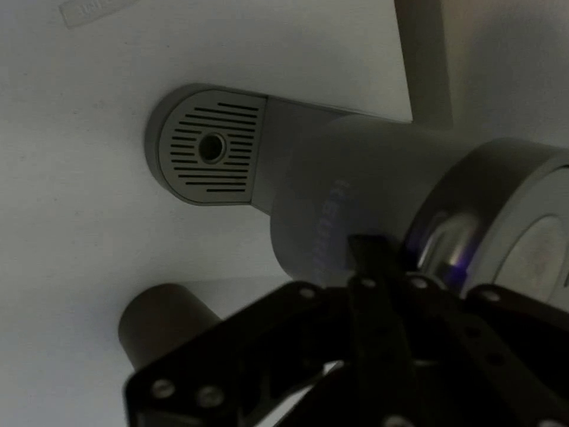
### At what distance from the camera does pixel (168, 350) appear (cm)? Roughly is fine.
Close to 36 centimeters.

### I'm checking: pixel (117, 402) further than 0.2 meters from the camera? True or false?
false

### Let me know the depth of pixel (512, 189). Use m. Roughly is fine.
Depth: 0.17 meters.

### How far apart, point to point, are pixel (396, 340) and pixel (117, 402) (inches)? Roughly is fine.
My estimate is 2 inches.

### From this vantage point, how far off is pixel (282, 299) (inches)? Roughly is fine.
That's 5 inches.

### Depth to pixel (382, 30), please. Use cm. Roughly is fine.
The depth is 51 centimeters.

